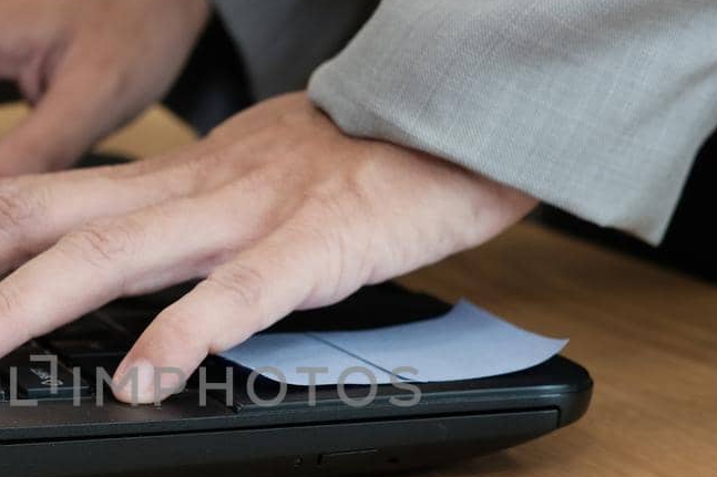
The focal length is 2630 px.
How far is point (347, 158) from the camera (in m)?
0.627
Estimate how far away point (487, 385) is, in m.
0.585
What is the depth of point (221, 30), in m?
0.869
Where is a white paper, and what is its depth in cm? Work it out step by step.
Position in the image: (400, 352)
Edges: (223, 356), (566, 342)
Size in the image = √((566 − 223)² + (356 − 342)²) = 343 px
Physical size ≈ 7.8 cm
Depth = focal length × physical size ÷ size in the image = 2630 × 7.8 ÷ 343 = 59.8 cm
